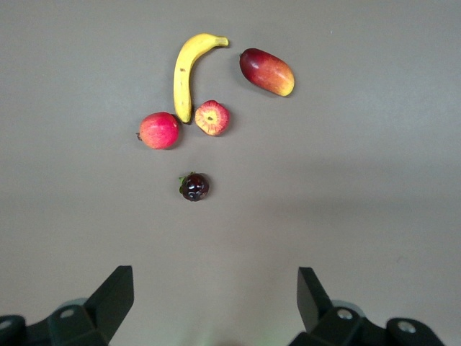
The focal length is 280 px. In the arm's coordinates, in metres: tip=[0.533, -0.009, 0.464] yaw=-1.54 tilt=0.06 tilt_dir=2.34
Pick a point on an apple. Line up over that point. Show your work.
Apple: at (212, 117)
Spot straight below the gripper: (238, 176)
Error right in the image ≈ -0.047 m
Error up in the image ≈ 0.127 m
Image right, in the arm's axes = (cos(yaw), sin(yaw)) = (cos(-1.54), sin(-1.54)) = (0.031, -1.000)
Image up, in the arm's axes = (-sin(yaw), cos(yaw)) = (1.000, 0.031)
Move = error right × image right + error up × image up = -0.047 × (0.031, -1.000) + 0.127 × (1.000, 0.031) = (0.126, 0.051) m
Goal = tip + move = (0.533, -0.009) + (0.126, 0.051) = (0.659, 0.042) m
Length of the move = √(0.126² + 0.051²) = 0.136 m
Lined up before moving (within 0.02 m)? 0.136 ≥ 0.02, so no
